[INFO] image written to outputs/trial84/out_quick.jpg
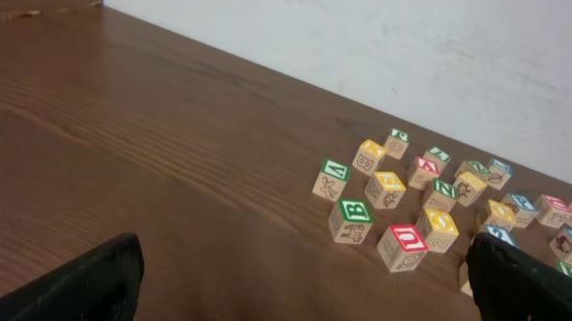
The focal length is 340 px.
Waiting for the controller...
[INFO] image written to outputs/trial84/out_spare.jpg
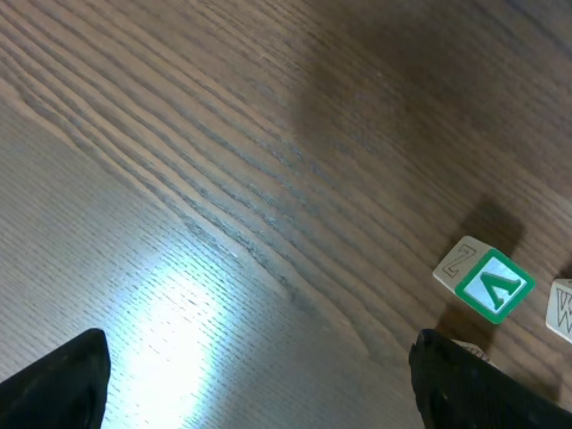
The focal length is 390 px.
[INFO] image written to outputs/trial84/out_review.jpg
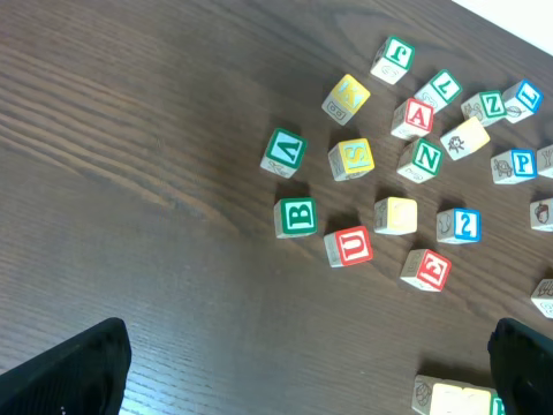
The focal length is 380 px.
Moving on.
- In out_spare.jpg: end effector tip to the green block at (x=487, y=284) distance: 155 mm.
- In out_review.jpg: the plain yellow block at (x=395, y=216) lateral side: Right.
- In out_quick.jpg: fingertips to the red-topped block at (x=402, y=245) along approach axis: 158 mm.
